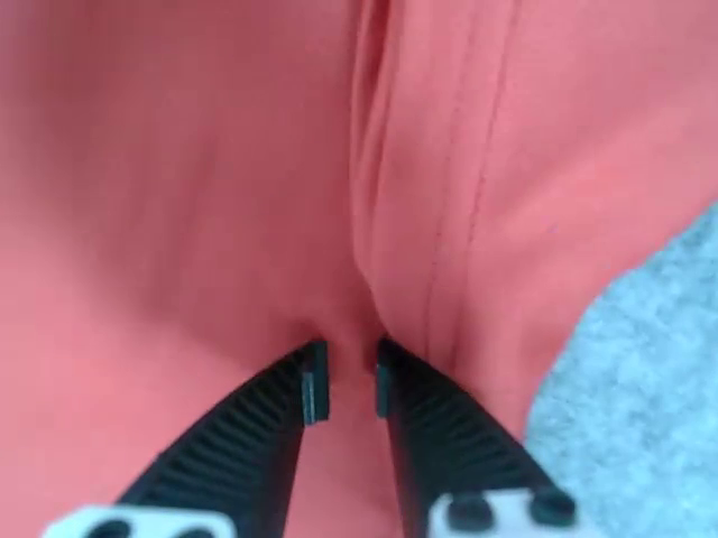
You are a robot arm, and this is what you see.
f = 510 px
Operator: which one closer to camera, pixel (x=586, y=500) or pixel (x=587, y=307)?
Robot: pixel (x=587, y=307)
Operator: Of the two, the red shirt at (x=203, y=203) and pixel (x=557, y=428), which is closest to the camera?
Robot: the red shirt at (x=203, y=203)
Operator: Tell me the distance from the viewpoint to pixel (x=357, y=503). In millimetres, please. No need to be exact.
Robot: 138 mm
